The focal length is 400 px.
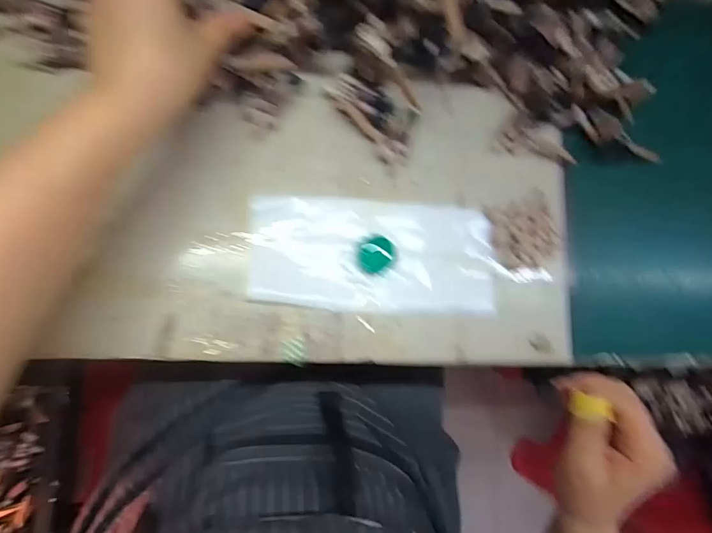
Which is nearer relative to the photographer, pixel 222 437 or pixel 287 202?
pixel 287 202

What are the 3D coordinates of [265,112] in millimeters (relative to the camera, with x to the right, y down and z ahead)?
(-76, -129, 337)

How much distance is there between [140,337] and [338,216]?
18.5 centimetres

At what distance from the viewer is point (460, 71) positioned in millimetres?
353

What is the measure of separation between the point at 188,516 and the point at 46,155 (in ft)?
0.948

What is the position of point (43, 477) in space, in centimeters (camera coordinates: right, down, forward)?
(-34.4, 23.3, 44.1)

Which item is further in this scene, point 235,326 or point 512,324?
point 512,324

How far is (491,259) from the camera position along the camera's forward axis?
364mm

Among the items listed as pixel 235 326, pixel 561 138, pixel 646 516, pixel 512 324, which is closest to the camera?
pixel 235 326

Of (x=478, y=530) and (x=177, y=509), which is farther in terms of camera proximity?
(x=478, y=530)

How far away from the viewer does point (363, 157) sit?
35.1 centimetres

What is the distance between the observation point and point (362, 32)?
324 millimetres

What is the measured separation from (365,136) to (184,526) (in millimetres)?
353

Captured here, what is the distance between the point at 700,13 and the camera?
602 mm

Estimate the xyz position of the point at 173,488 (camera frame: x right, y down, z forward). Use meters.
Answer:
(-0.167, 0.204, 0.368)

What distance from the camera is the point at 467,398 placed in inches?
40.99

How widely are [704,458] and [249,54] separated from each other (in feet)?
2.614

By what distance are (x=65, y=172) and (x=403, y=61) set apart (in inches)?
10.62

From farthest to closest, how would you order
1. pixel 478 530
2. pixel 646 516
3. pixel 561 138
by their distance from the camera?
pixel 478 530
pixel 646 516
pixel 561 138

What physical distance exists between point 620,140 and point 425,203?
20.1 cm

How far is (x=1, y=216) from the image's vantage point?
0.669 feet

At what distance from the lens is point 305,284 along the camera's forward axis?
337 millimetres

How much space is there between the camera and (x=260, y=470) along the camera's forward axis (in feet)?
1.182
